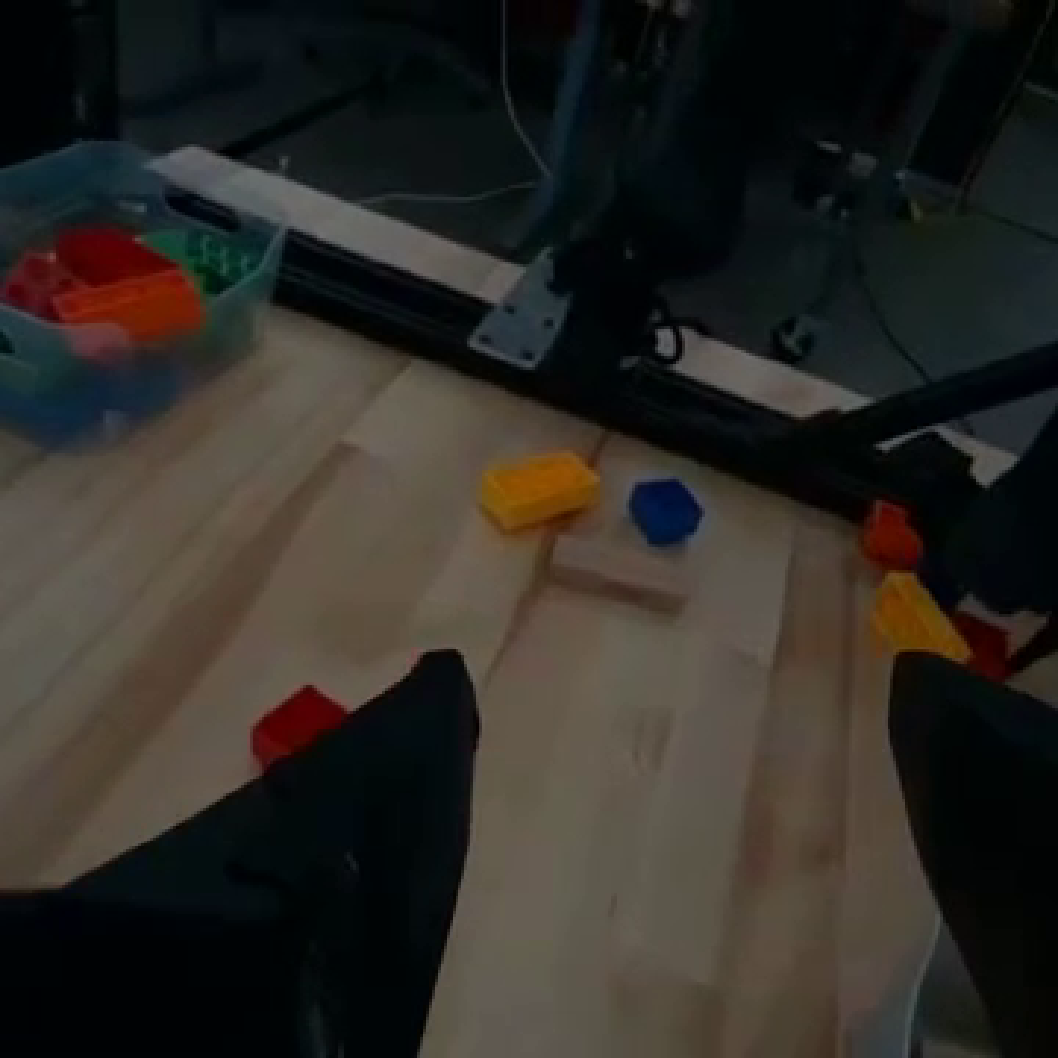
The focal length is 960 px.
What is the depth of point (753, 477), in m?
0.646
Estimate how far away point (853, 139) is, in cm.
336.5
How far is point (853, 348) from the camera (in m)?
2.877
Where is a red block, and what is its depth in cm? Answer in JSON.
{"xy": [107, 260], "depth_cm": 51.1}
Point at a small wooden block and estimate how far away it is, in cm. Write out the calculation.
Pixel: (603, 568)
Edge pixels: (550, 555), (688, 587)
Apparent size = sqrt((688 - 550)^2 + (587 - 555)^2) = 142 px
True size ≈ 7.9 cm
Depth = focal length * true size / apparent size = 960 * 7.9 / 142 = 53.4 cm
